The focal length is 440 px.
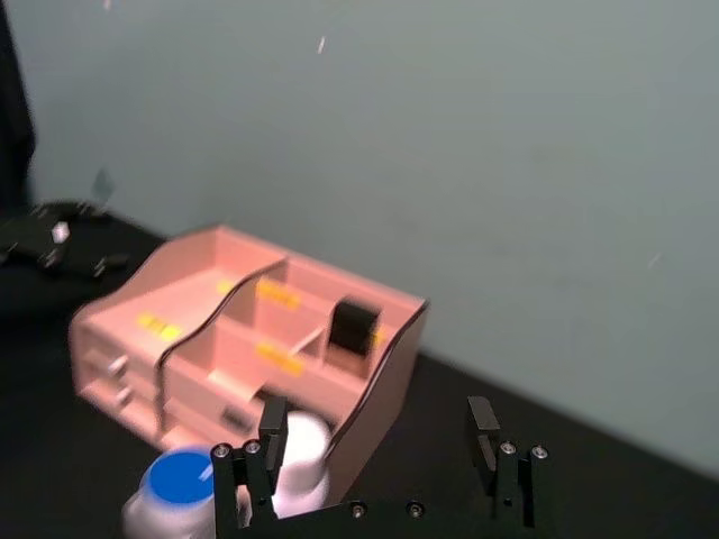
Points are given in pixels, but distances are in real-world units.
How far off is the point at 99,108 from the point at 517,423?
2.886 ft

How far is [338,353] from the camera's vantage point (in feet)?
1.286

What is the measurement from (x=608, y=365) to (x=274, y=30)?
0.608m

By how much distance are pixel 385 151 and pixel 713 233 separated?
367 mm

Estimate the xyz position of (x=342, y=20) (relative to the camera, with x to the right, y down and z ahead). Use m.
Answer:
(-0.018, -0.313, 0.552)

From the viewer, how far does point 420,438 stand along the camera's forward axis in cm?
45.8

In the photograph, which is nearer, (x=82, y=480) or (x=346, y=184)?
(x=82, y=480)

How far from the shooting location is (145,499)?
0.293 meters

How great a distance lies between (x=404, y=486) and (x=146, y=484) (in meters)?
0.219

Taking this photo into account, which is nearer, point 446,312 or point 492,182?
point 492,182

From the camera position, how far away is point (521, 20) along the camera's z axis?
460 mm

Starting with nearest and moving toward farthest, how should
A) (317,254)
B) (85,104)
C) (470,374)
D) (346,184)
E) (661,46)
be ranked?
(661,46), (470,374), (346,184), (317,254), (85,104)

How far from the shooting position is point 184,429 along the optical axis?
393mm

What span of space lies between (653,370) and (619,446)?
9.5 cm

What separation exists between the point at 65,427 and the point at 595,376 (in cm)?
56.9

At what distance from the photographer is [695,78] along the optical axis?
40.9 centimetres

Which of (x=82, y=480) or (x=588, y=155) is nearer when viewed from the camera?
(x=82, y=480)

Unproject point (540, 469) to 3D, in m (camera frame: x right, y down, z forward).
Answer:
(0.054, 0.059, 0.129)

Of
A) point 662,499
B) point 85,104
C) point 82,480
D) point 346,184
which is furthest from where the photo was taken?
point 85,104

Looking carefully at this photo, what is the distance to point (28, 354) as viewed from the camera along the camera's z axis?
474mm

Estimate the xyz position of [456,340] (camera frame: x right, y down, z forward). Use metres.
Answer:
(0.137, 0.097, 0.607)

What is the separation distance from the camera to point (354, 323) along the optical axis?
1.236 feet

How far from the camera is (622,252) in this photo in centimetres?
48.1
